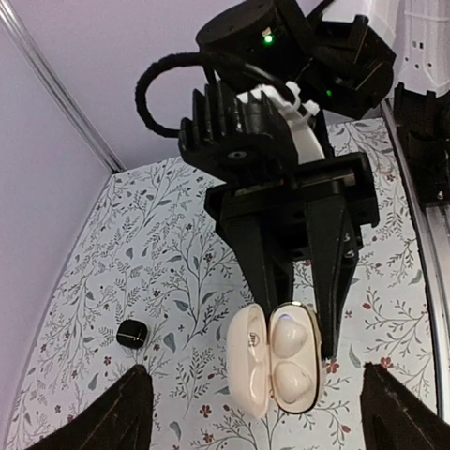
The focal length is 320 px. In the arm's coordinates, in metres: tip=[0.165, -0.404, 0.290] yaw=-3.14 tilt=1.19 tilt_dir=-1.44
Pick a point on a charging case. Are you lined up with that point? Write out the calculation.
Charging case: pixel (276, 361)
Spot straight below the gripper: (287, 402)
Offset right in the picture ≈ -0.003 m
Offset up in the picture ≈ 0.018 m
Picture right, in the arm's axes = (cos(yaw), sin(yaw)) = (cos(-3.14), sin(-3.14)) = (-1.000, -0.002)
Picture up, in the arm's axes = (-sin(yaw), cos(yaw)) = (0.002, -1.000)
Move = offset right * picture right + offset up * picture up = -0.003 * (-1.000, -0.002) + 0.018 * (0.002, -1.000) = (0.003, -0.018) m
Goal = tip + move = (0.165, -0.404) + (0.003, -0.018) = (0.168, -0.422) m
Distance to move = sqrt(0.003^2 + (-0.018)^2) = 0.018 m
Lined up (within 0.02 m)? 0.018 < 0.02, so yes
